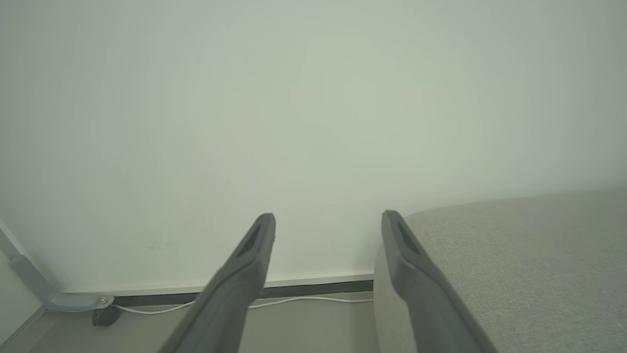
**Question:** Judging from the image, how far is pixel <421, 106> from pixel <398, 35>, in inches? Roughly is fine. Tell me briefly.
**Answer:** The 3D distance between pixel <421, 106> and pixel <398, 35> comes to 5 in.

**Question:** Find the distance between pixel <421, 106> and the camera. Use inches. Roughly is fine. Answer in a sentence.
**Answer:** Seen from the camera, pixel <421, 106> lies at a depth of 20 in.

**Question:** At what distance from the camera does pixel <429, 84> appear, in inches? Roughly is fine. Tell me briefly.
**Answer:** The camera's distance to pixel <429, 84> comes out to 20 in.

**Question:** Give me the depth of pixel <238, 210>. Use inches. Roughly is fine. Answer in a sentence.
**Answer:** Seen from the camera, pixel <238, 210> lies at a depth of 25 in.

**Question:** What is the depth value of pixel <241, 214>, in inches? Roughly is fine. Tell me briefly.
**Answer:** Pixel <241, 214> has a depth from the camera of 25 in.

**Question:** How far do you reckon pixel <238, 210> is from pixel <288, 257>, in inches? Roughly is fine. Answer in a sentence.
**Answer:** In the real scene, pixel <238, 210> and pixel <288, 257> are separated by 7 in, point to point.

